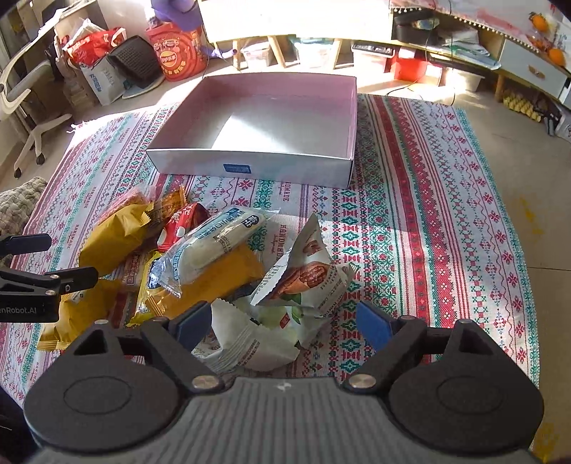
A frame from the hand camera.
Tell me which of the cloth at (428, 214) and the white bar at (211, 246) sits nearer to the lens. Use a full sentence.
Of the white bar at (211, 246) and the cloth at (428, 214), the one nearer the lens is the white bar.
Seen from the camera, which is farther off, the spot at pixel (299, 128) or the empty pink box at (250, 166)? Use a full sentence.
Between the spot at pixel (299, 128) and the empty pink box at (250, 166), the one lying at greater depth is the spot at pixel (299, 128).
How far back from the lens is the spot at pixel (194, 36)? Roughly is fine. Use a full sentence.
The camera's distance to the spot at pixel (194, 36) comes out to 915 mm.
